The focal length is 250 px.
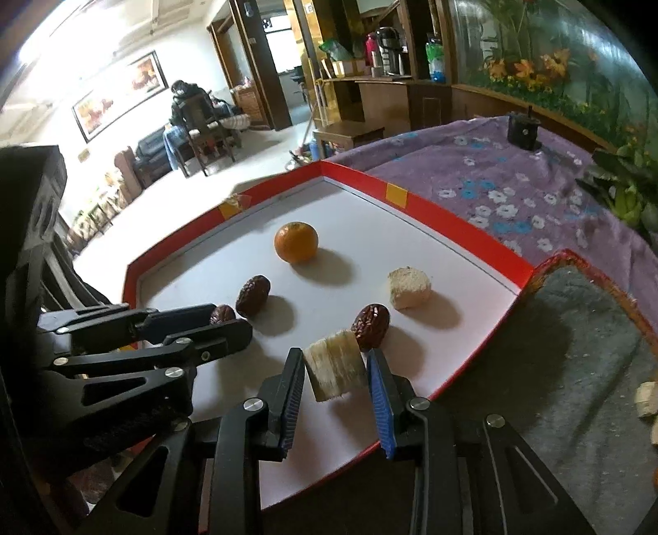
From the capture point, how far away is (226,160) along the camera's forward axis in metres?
2.708

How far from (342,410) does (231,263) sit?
0.157m

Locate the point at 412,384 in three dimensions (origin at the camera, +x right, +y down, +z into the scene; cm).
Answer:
(4.3, 4.8, 12.3)

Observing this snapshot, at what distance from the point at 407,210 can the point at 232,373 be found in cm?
18.9

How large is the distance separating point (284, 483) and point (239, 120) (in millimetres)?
3343

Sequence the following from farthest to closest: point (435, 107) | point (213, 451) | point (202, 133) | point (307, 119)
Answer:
point (307, 119) > point (202, 133) > point (435, 107) > point (213, 451)

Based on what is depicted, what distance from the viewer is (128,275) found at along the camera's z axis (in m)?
0.201

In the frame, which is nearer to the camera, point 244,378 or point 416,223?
point 244,378

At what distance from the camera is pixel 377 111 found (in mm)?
1292

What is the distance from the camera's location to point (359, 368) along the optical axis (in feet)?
0.370

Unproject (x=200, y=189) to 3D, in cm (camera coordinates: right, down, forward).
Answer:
(-140.0, -109.9, 228.0)

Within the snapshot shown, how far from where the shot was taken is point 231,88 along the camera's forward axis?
3142mm

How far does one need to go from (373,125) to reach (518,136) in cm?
115.9

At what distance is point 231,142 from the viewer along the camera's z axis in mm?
2786

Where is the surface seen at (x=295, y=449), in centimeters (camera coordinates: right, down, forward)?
(-1.9, 8.0, 11.1)

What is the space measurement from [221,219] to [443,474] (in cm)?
28.2

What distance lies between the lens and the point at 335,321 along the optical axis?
0.510 feet

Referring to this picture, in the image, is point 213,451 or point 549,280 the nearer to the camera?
point 213,451

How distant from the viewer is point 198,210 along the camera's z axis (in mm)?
1964

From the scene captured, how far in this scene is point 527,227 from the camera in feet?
0.627

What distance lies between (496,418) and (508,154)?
413 mm

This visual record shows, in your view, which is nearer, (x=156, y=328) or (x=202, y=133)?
(x=156, y=328)

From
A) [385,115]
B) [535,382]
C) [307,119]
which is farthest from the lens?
[307,119]
